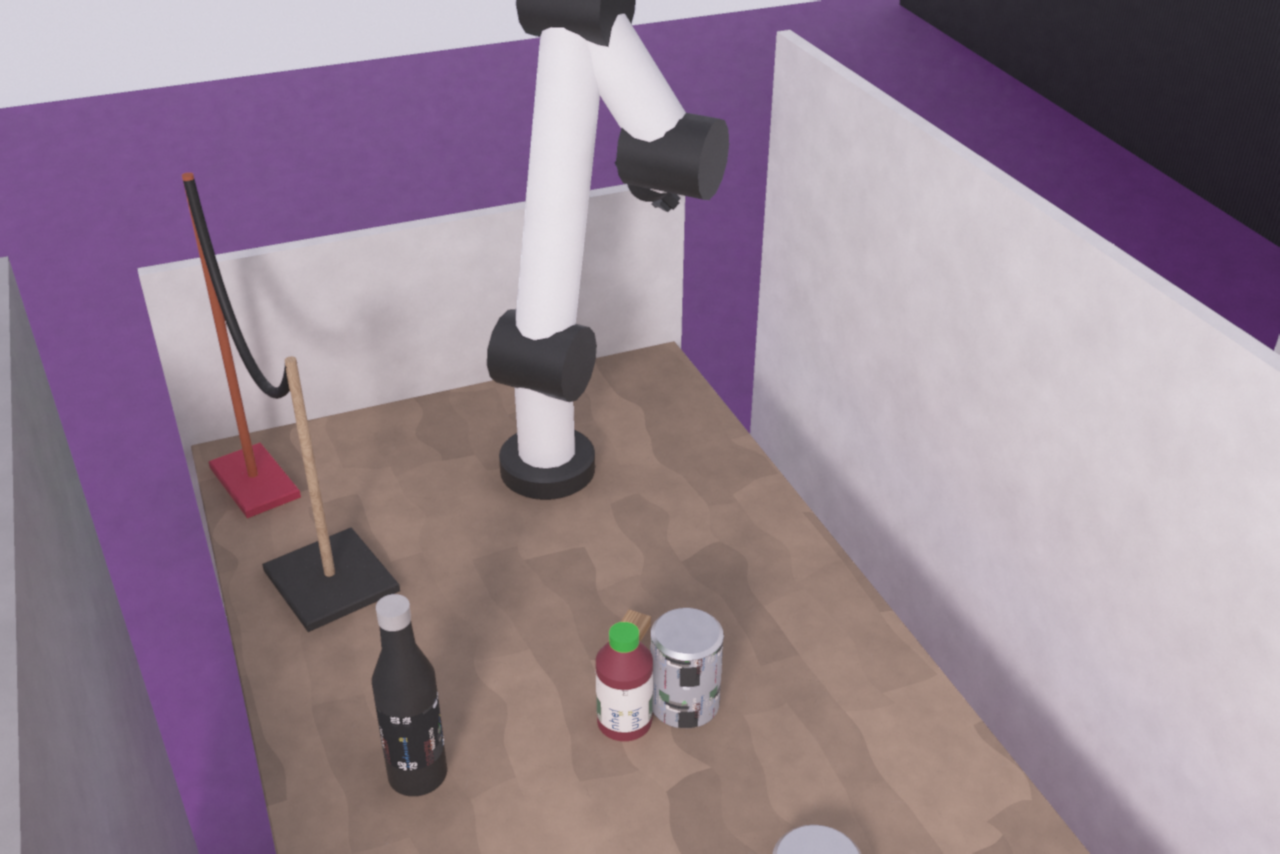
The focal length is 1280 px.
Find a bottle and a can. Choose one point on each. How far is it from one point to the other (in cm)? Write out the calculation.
Bottle: pixel (407, 704), depth ≈ 119.7 cm
Can: pixel (686, 667), depth ≈ 128.7 cm
Difference across the image ≈ 26.4 cm
Depth difference = 128.7 − 119.7 = 9.0 cm
Total distance = √(difference across the image² + depth difference²) = √(26.4² + 9.0²) = 27.9 cm
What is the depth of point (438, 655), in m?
1.429
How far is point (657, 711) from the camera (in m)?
1.346
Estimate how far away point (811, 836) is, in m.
1.195
